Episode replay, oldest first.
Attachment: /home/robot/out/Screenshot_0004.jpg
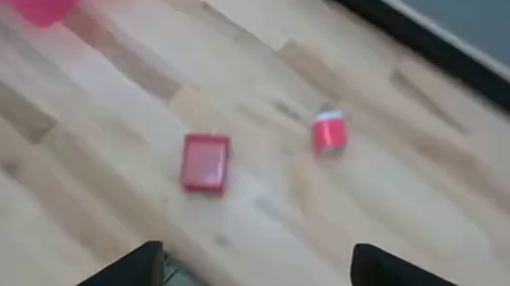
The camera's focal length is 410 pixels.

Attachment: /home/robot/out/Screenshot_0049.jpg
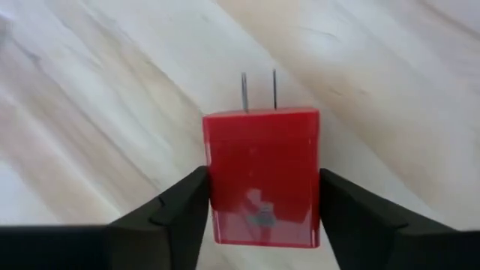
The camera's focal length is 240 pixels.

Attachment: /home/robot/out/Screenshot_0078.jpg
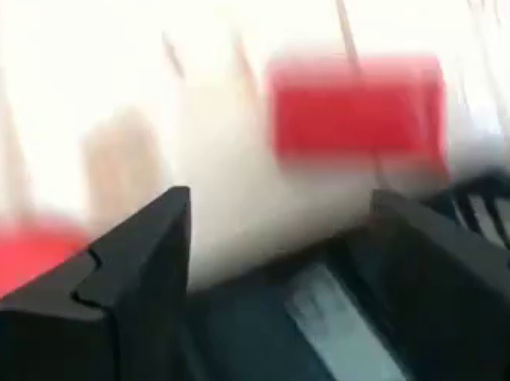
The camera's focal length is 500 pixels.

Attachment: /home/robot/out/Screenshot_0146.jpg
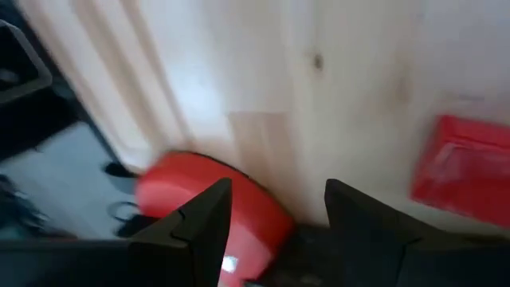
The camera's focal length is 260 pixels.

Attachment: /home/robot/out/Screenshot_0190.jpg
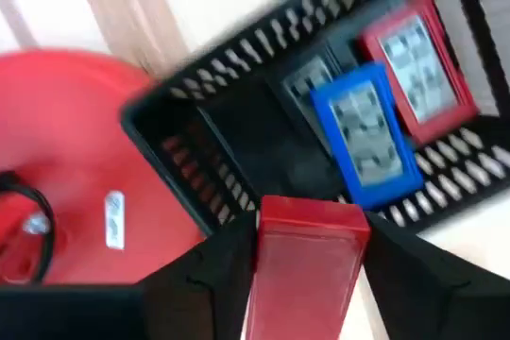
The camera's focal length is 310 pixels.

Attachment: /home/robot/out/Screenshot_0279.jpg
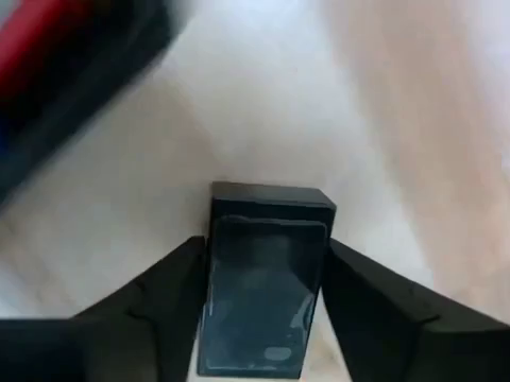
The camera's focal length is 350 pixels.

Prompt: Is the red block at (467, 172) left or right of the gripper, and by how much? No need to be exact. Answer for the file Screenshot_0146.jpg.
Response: right: 7cm

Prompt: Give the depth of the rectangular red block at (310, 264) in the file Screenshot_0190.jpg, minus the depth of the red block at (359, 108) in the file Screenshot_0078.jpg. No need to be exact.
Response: -9cm

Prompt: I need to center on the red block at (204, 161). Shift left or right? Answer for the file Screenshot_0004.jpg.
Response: left

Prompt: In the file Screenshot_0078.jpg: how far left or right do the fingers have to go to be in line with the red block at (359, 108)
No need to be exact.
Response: right: 4cm

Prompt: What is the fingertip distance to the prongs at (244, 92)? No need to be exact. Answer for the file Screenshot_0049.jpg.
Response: 4cm

